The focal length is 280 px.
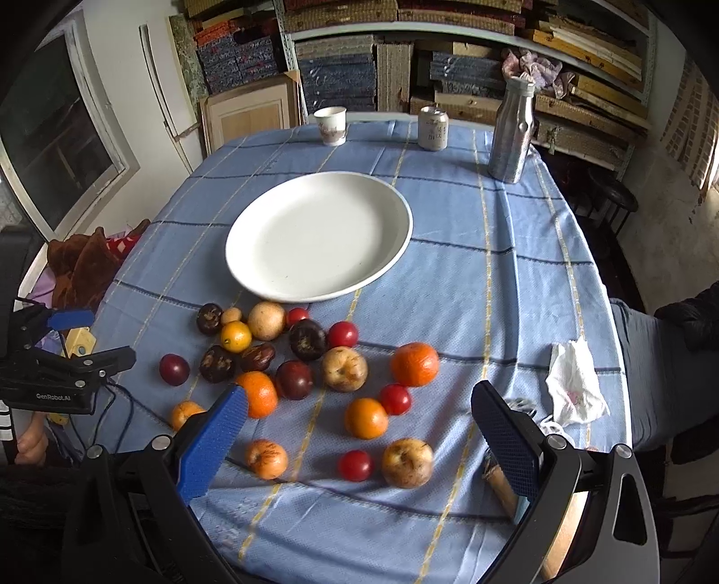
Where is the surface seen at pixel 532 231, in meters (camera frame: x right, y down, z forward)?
(0.269, -0.118, 0.365)

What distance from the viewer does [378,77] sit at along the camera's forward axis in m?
1.02

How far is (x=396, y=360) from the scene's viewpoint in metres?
0.25

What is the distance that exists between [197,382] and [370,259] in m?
0.27

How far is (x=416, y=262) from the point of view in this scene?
0.35 m

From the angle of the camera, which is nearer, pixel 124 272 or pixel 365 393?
pixel 365 393

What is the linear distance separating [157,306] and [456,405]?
43.8 centimetres

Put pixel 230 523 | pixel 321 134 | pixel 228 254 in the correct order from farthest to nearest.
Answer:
pixel 321 134 > pixel 228 254 > pixel 230 523

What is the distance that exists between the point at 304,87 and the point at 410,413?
1.56 metres

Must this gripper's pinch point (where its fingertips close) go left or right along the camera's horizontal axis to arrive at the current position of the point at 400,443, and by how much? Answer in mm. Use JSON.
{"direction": "right", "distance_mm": 31}

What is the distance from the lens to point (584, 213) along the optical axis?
125.5 centimetres

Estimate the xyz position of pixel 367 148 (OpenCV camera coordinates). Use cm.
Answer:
(1.4, -34.4, 53.6)

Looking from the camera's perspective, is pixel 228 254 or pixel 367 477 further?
pixel 228 254

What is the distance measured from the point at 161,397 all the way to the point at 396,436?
28.8 cm

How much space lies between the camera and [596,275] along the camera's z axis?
289 mm

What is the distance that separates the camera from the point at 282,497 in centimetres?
19.8

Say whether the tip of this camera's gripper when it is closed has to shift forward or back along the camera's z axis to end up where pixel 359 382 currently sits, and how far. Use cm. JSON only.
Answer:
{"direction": "forward", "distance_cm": 11.9}

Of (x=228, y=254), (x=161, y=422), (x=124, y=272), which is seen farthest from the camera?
(x=124, y=272)

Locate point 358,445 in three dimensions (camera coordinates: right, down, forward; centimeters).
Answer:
(-0.3, 13.0, 23.6)

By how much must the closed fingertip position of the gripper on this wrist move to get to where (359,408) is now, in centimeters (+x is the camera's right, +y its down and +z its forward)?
(-0.3, 5.0, 9.6)

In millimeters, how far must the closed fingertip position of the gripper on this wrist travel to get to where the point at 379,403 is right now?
124

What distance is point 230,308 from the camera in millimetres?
335

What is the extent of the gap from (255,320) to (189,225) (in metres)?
0.32

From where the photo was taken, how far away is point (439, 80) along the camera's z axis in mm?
948

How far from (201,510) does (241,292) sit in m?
0.28

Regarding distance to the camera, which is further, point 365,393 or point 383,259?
point 383,259

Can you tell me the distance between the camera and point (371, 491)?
8.09 inches
